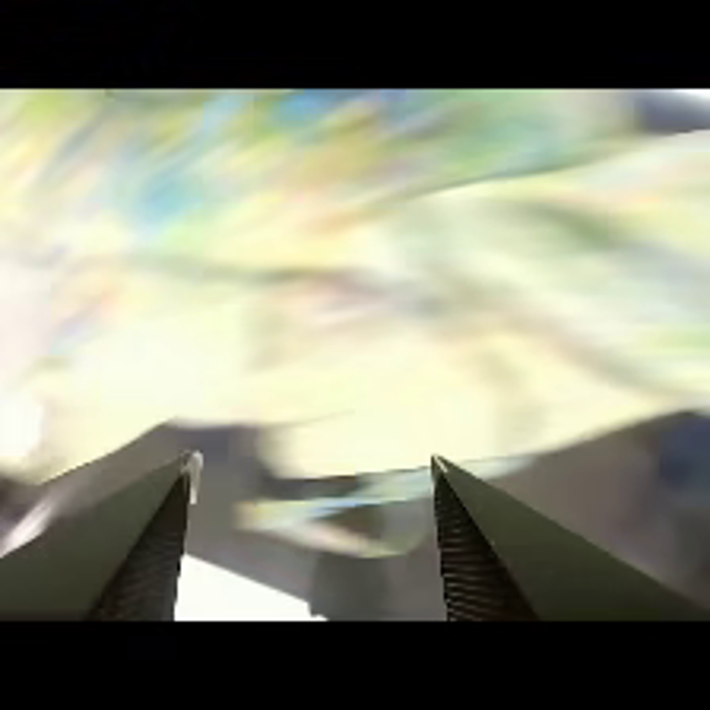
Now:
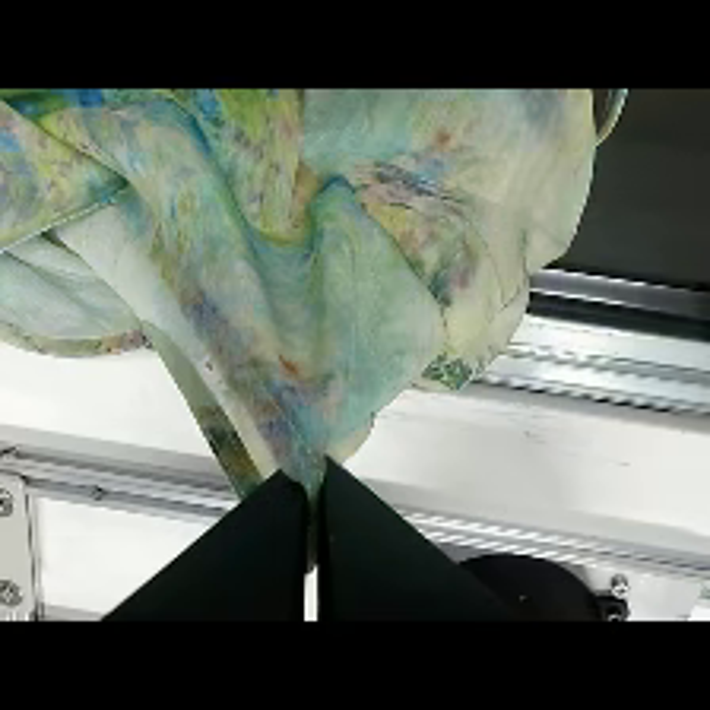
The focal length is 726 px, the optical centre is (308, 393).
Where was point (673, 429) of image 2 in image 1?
out of view
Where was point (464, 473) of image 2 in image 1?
out of view
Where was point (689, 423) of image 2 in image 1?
out of view
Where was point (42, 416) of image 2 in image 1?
out of view
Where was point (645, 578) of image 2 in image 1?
out of view
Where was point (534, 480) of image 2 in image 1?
out of view
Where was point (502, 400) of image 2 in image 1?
out of view
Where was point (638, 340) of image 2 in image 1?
out of view
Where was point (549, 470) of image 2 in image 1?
out of view
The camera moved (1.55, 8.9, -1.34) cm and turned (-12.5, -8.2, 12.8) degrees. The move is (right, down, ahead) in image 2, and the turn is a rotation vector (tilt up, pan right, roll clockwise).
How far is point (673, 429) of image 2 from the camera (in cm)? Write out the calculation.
Same point in image 1: out of view, so can't triangulate
Estimated depth ≈ 36.5 cm
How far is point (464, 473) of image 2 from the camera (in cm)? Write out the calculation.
Same point in image 1: out of view, so can't triangulate
Estimated depth ≈ 39.4 cm
